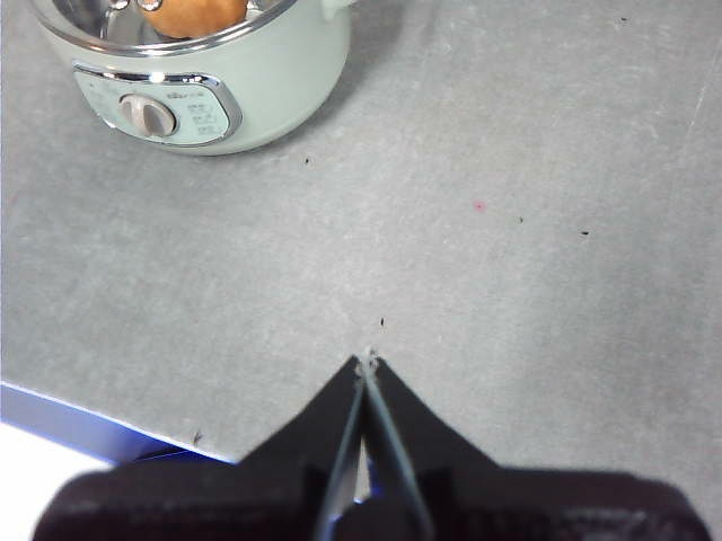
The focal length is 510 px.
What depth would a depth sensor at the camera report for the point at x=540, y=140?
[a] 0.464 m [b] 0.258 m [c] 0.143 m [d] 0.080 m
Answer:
a
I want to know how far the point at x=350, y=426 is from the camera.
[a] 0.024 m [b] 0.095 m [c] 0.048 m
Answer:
b
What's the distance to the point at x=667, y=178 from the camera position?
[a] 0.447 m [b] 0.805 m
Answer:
a
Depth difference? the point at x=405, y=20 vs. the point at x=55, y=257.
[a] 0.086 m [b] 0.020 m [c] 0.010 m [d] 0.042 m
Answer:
a
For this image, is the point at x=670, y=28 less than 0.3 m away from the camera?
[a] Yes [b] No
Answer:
b
